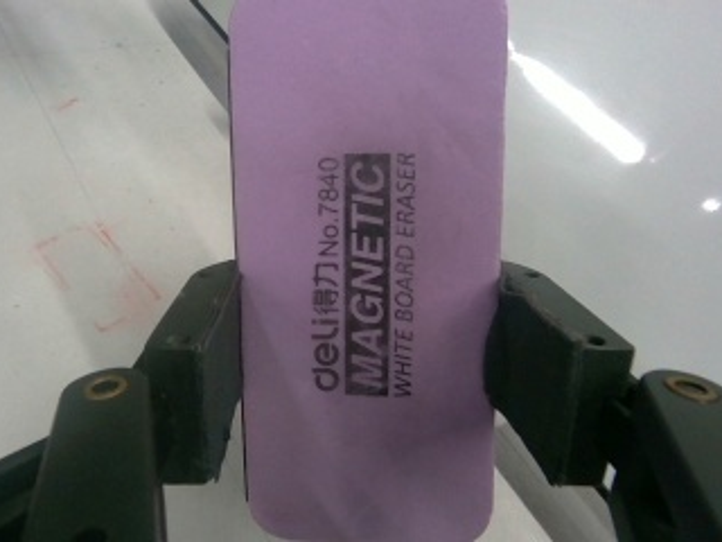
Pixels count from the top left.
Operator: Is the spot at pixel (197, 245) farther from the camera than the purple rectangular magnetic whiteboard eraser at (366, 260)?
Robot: yes
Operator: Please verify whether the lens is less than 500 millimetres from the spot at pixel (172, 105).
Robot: yes
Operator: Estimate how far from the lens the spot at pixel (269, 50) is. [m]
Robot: 0.078 metres, roughly.
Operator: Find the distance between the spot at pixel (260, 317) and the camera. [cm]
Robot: 8.7 centimetres from the camera.
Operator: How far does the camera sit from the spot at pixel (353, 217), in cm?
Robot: The spot at pixel (353, 217) sits about 8.3 centimetres away.
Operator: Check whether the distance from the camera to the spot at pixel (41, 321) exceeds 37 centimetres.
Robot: no
